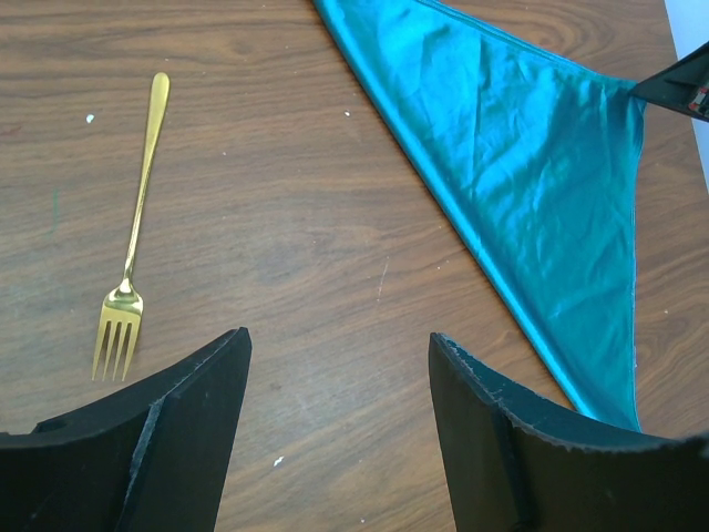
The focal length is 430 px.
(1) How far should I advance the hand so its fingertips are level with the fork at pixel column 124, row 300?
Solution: approximately 9.5 centimeters
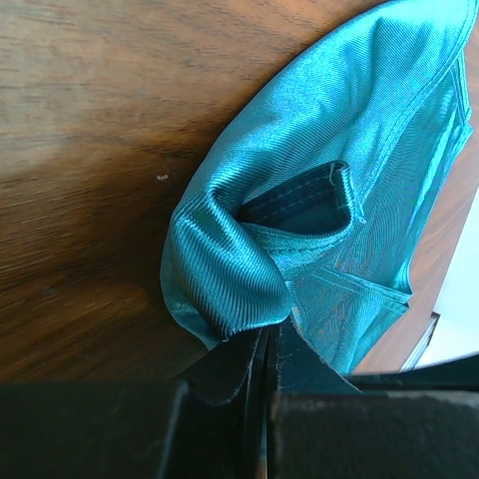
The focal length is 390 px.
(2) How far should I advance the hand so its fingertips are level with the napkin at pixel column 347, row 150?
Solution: approximately 5.7 centimeters
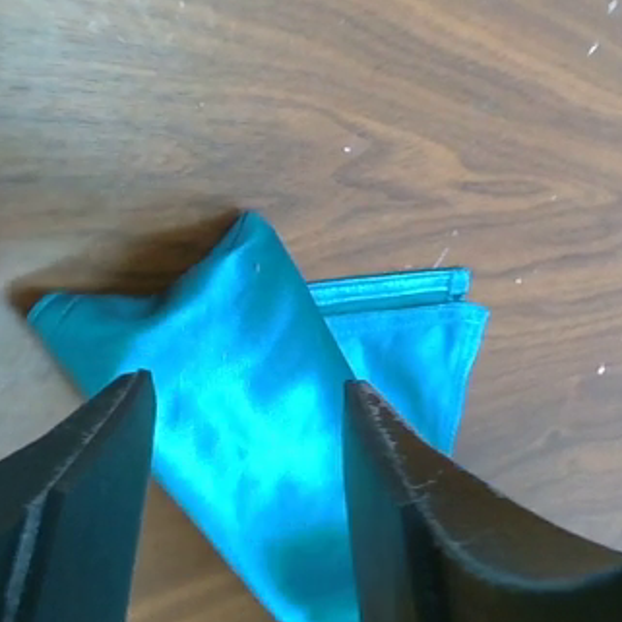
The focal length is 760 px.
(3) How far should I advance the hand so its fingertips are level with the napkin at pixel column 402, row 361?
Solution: approximately 7.6 centimeters
